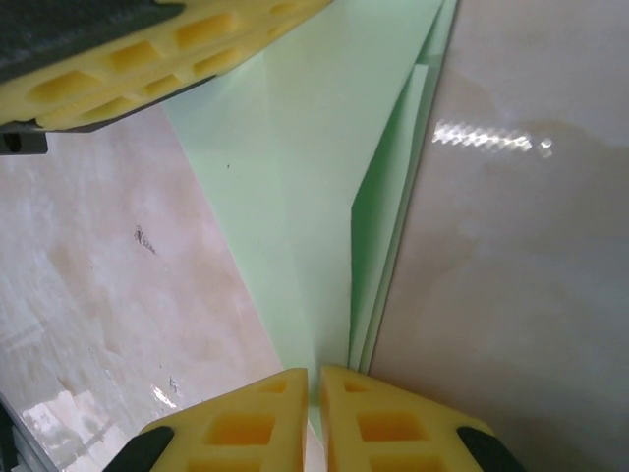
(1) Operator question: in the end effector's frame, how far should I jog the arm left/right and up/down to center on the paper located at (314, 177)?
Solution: left: 0.001 m and up: 0.049 m
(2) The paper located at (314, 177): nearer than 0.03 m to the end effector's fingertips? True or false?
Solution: false
